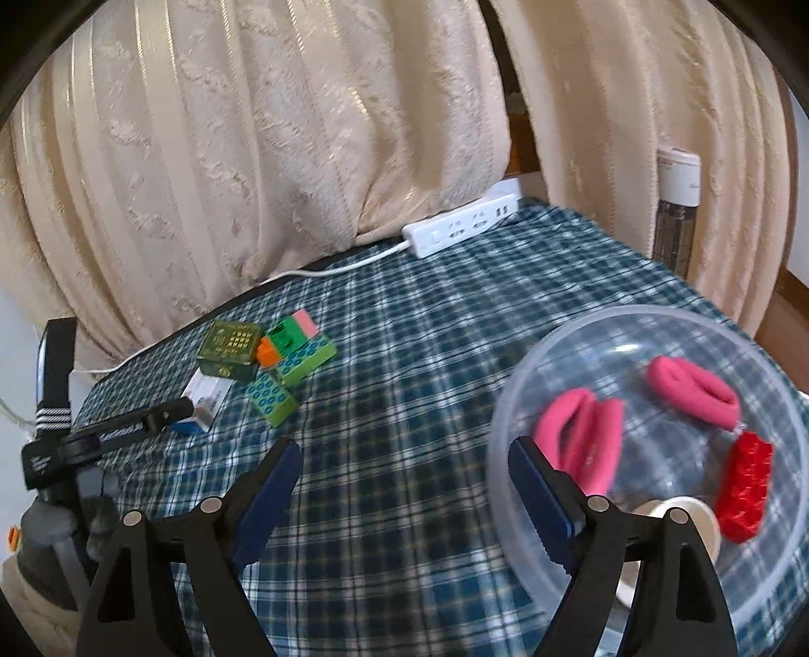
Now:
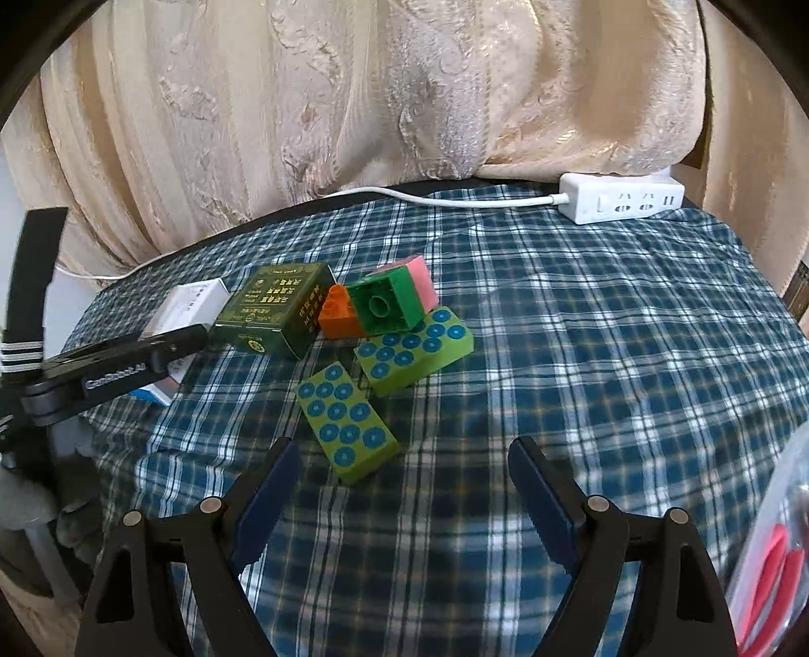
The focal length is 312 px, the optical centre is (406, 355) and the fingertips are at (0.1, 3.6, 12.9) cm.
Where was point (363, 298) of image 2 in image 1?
[276, 337]
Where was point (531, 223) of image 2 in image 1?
[387, 269]
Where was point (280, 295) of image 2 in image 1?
[240, 342]
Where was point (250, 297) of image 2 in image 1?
[218, 341]
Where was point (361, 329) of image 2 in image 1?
[278, 355]
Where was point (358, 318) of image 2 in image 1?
[276, 349]
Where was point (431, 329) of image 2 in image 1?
[311, 345]
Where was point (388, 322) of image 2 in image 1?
[290, 347]
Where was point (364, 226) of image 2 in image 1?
[284, 300]
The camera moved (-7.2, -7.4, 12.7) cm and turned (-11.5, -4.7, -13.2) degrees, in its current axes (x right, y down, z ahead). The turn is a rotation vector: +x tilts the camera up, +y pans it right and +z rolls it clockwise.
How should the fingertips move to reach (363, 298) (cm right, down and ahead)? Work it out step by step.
Same point in image 1: (276, 337)
Lens distortion: too large to triangulate
Estimated depth: about 16.9 cm
Right of the camera = (x - centre x) * depth / focal length = (363 - 406) * 16.9 / 312 = -2.3 cm
Down from the camera = (y - centre y) * depth / focal length = (298 - 355) * 16.9 / 312 = -3.1 cm
Offset = (right, down, depth) - fingertips = (-2.3, -3.1, 16.9) - (0.1, 3.6, 12.9) = (-2.4, -6.7, 4.0) cm
Would the fingertips close on that exact spot? no
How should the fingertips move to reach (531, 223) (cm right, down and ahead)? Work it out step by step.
Same point in image 1: (387, 269)
Lens distortion: too large to triangulate
Estimated depth: about 25.3 cm
Right of the camera: about 11.5 cm
Down from the camera: about -12.1 cm
Offset = (right, down, depth) - fingertips = (11.5, -12.1, 25.3) - (0.1, 3.6, 12.9) = (11.4, -15.7, 12.4) cm
Would the fingertips close on that exact spot? no
